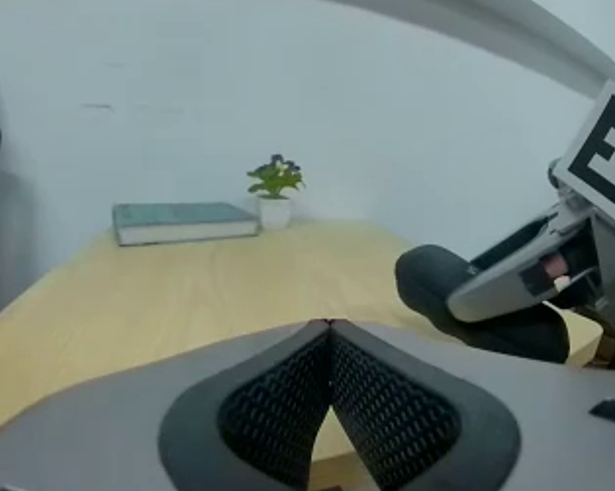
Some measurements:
further back: the spot at pixel (345, 286) or the spot at pixel (473, 90) = the spot at pixel (473, 90)
the spot at pixel (210, 104) depth = 620 mm
distance from camera to the spot at pixel (143, 165) = 627 mm
